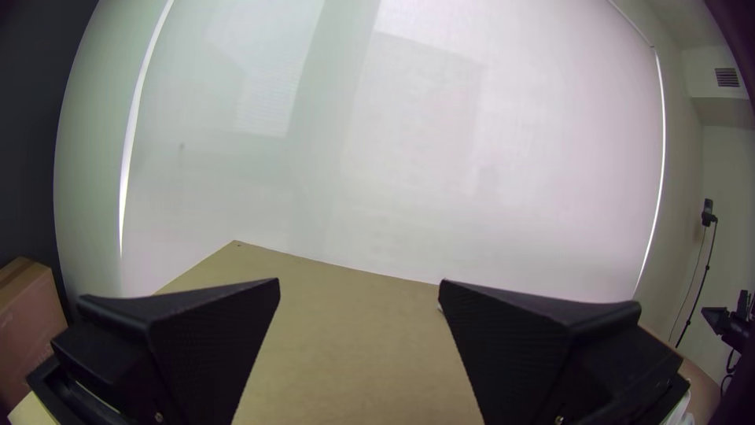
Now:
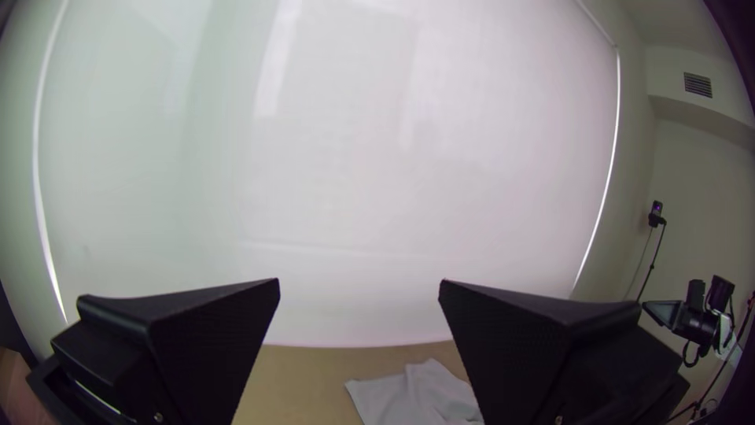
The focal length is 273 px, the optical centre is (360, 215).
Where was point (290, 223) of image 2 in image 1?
[398, 140]
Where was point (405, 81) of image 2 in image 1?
[487, 45]
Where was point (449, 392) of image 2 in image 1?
hidden
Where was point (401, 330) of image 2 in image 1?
[488, 279]
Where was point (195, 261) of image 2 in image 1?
[299, 169]
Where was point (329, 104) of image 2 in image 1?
[433, 53]
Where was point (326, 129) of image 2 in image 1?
[431, 70]
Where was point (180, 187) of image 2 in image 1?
[301, 99]
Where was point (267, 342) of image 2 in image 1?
[352, 271]
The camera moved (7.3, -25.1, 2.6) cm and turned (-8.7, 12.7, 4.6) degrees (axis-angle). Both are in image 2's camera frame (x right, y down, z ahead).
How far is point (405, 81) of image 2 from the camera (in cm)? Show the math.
Same point in image 1: (487, 45)
Lens distortion: too large to triangulate
Depth by eye: about 46.2 cm
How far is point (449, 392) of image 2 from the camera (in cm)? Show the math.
Same point in image 1: hidden, so can't triangulate
Depth by eye: about 47.2 cm
